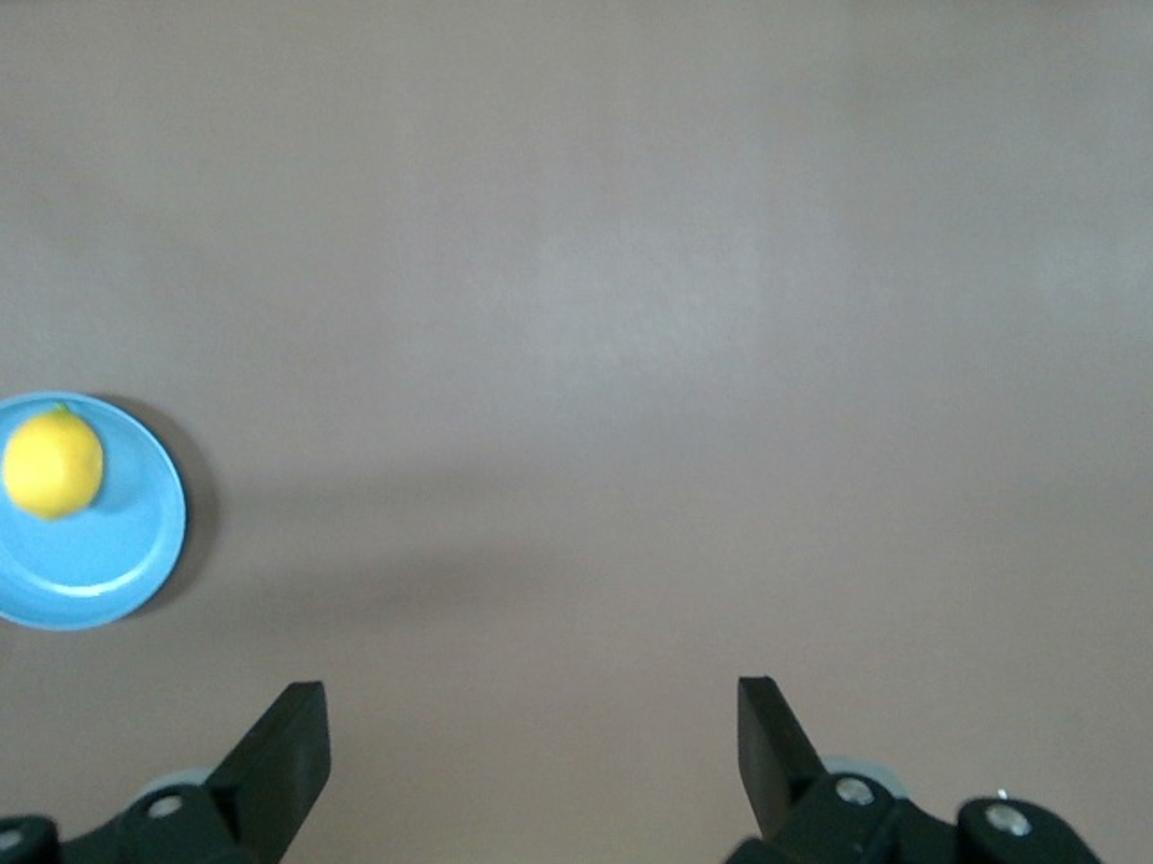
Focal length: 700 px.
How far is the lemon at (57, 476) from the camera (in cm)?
54.9
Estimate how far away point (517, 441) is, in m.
0.62
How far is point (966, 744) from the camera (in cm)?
67.8
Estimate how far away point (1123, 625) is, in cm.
68.0
